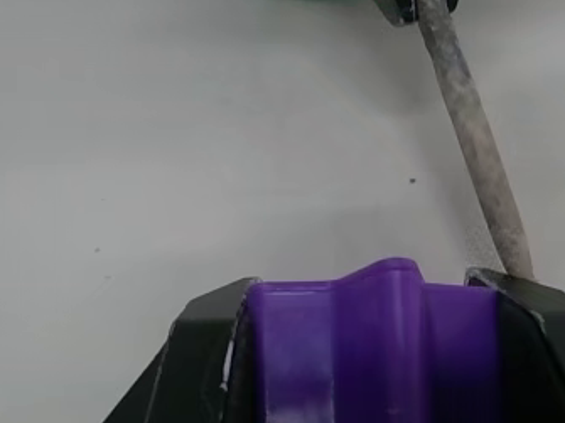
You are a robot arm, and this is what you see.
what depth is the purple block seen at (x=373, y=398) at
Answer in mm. Approx. 75 millimeters.
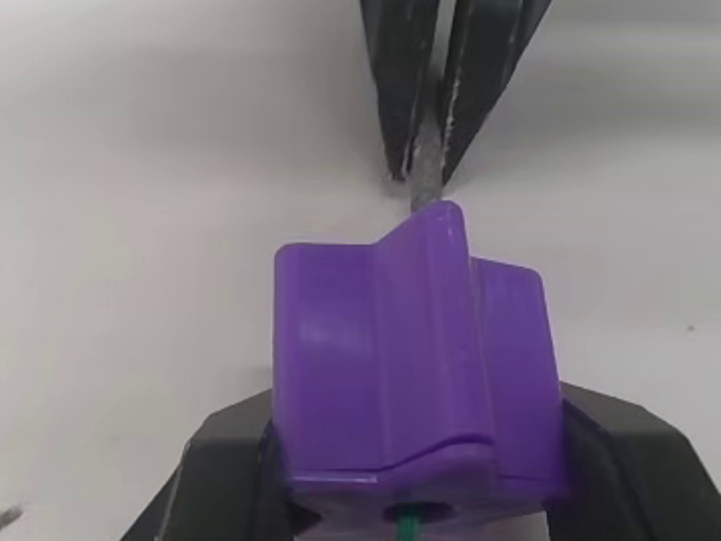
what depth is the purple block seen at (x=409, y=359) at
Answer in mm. Approx. 82 millimeters.
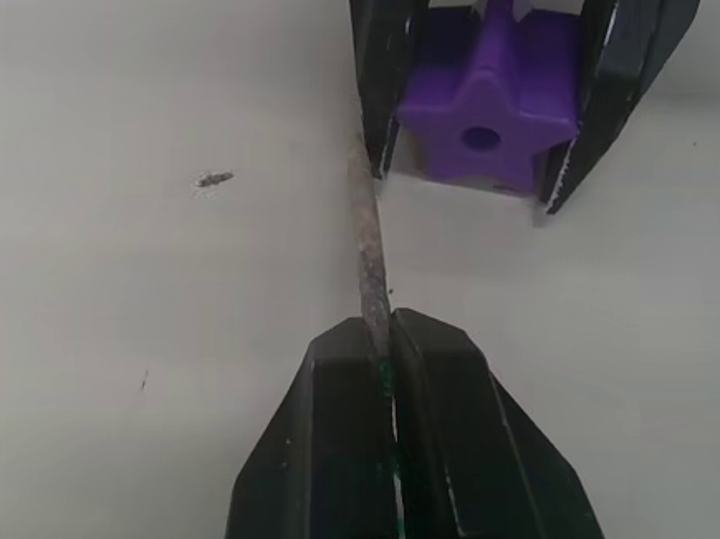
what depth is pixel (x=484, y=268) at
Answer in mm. Approx. 127 millimeters.
